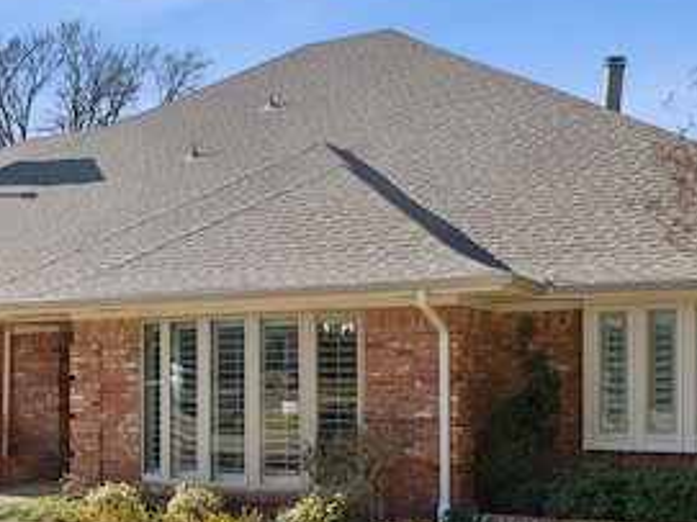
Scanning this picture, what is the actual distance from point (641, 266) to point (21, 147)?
15.4 meters

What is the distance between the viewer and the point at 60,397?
50.0ft

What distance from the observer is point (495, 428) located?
456 inches

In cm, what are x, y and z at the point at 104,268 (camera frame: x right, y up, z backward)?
(-294, -9, -1285)

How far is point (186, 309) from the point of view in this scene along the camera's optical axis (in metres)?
12.0

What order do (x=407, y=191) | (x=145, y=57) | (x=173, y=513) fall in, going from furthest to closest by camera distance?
(x=145, y=57) > (x=407, y=191) > (x=173, y=513)

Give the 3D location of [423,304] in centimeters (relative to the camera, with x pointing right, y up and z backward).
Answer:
(71, -43, -1059)

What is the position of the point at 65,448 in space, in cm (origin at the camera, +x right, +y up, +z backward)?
(-410, -271, -1524)

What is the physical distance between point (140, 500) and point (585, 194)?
638 cm

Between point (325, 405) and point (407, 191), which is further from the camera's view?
point (407, 191)

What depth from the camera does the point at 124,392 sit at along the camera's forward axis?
12.6 metres

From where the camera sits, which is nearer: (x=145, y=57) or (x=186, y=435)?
(x=186, y=435)

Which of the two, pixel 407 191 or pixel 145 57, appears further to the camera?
pixel 145 57

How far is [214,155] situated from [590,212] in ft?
23.4

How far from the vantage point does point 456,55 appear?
1826 cm

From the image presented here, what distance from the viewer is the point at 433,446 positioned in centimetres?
1099

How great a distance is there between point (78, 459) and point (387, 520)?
410 centimetres

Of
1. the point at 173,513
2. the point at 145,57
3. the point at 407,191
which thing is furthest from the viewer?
the point at 145,57

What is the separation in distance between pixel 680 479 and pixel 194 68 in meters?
30.4

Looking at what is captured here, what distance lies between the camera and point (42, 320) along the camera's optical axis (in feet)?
49.5

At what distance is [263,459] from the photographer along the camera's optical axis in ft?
39.0

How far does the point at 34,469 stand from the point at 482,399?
22.6ft

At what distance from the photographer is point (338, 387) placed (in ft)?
38.1
